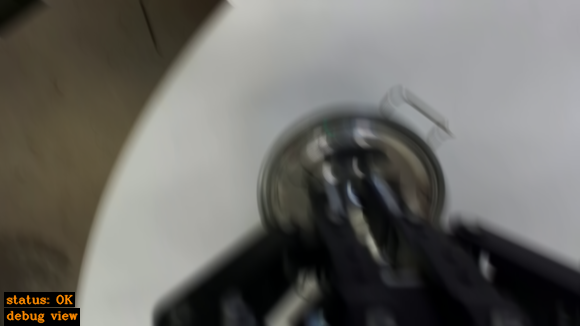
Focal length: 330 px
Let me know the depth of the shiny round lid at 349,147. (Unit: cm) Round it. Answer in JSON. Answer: {"value_cm": 18}
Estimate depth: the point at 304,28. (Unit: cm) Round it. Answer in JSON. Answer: {"value_cm": 20}
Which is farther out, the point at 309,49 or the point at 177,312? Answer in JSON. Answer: {"value": "point at 309,49"}
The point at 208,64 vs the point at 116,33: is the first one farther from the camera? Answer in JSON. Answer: {"value": false}
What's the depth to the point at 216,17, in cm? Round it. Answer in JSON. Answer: {"value_cm": 21}
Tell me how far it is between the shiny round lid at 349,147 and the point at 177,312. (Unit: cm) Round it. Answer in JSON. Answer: {"value_cm": 12}
